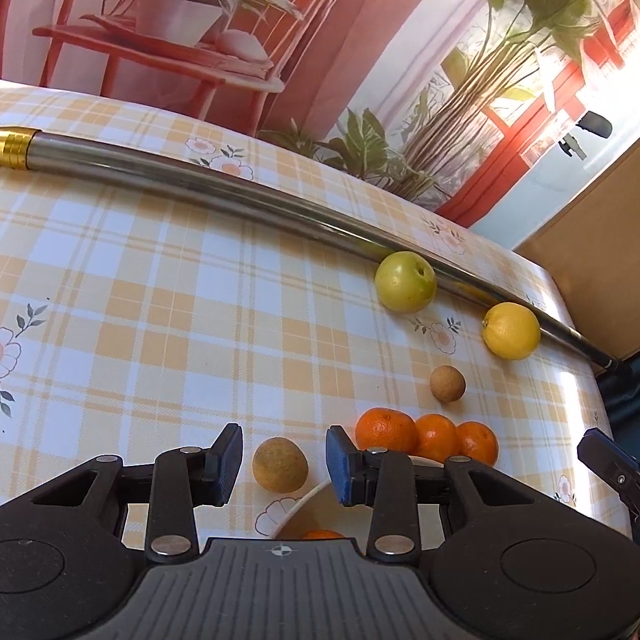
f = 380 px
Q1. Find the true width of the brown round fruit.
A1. roughly 26 mm

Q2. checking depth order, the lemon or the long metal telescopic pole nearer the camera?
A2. the long metal telescopic pole

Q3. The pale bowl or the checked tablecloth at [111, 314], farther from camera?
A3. the checked tablecloth

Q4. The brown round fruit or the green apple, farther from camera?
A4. the green apple

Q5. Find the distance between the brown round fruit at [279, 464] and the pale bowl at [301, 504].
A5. roughly 23 mm

